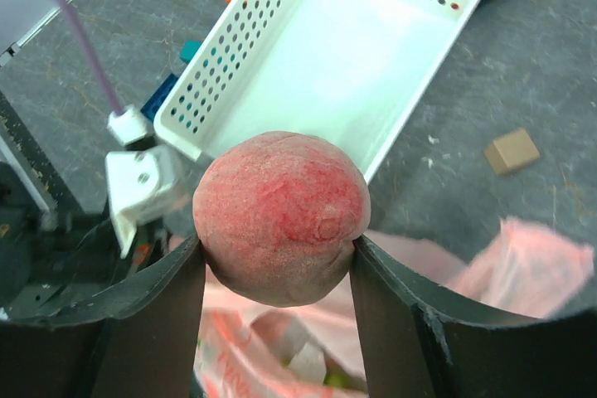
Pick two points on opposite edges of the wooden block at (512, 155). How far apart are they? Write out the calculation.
Actual size ~ 3.4 cm
Edges: (503, 136), (519, 168)
Size in pixels = sqrt((519 - 503)**2 + (168 - 136)**2) = 36 px
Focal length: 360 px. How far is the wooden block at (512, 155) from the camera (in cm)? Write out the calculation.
Depth = focal length * actual size / size in pixels = 360 * 3.4 / 36 = 34.0 cm
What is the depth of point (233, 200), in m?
0.124
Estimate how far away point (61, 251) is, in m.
0.249
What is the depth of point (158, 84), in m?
0.454
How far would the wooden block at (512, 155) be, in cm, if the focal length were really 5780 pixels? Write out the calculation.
Depth = focal length * actual size / size in pixels = 5780 * 3.4 / 36 = 545.9 cm
